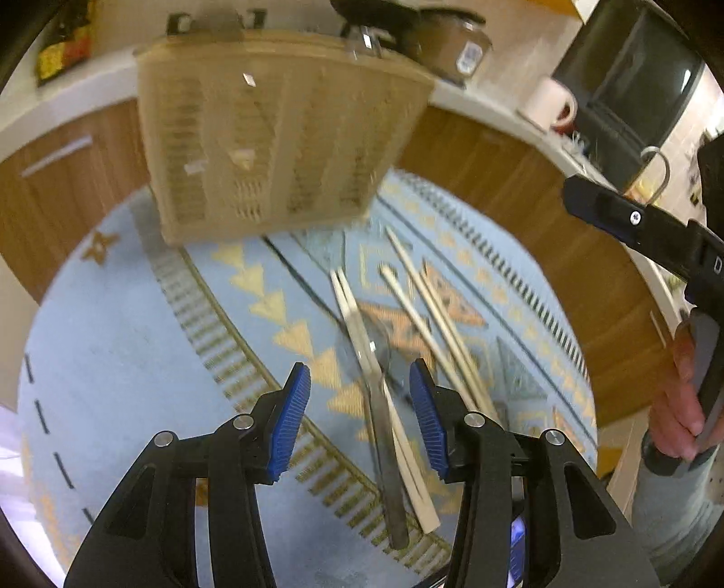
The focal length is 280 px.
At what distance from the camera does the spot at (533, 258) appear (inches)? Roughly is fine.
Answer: 35
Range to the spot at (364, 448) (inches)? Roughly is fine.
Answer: 6
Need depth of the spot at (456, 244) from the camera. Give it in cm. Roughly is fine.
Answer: 29
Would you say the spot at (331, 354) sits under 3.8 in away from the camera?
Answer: No
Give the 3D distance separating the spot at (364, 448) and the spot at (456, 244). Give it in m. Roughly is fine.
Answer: 0.22
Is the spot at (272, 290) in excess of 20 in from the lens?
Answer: No
